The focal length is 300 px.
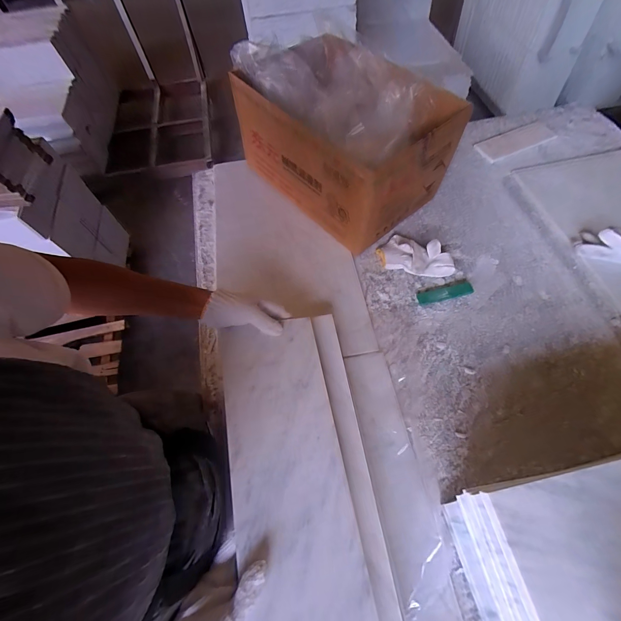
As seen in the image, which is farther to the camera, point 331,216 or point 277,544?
point 331,216

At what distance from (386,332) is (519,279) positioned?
0.315m

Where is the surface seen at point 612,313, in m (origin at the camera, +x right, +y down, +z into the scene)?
(0.590, 0.006, 0.590)

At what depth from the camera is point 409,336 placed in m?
0.589

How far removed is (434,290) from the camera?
24.49 inches

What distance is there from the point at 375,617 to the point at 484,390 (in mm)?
367

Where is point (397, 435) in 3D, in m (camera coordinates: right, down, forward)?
(0.143, 0.205, 0.495)

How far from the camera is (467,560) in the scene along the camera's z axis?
0.416m

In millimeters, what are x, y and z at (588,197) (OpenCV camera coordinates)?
(675, -274, 731)

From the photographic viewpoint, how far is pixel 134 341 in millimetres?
1485

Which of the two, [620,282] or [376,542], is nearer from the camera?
[376,542]

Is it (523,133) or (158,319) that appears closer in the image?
(523,133)

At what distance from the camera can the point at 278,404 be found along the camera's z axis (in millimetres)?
441

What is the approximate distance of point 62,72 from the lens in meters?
1.890

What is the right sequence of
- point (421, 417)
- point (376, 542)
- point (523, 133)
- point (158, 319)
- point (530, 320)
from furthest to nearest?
point (158, 319) → point (523, 133) → point (530, 320) → point (421, 417) → point (376, 542)

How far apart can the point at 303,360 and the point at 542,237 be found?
626 mm

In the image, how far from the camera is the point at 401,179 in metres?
0.539

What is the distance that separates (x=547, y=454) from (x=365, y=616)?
14.44 inches

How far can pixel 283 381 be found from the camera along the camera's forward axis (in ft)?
1.509

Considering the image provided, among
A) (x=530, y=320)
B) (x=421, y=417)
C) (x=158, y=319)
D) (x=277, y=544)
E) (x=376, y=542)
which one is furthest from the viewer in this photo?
(x=158, y=319)

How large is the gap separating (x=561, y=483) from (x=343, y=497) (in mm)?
259

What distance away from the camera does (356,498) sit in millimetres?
439

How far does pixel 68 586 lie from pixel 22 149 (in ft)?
4.687
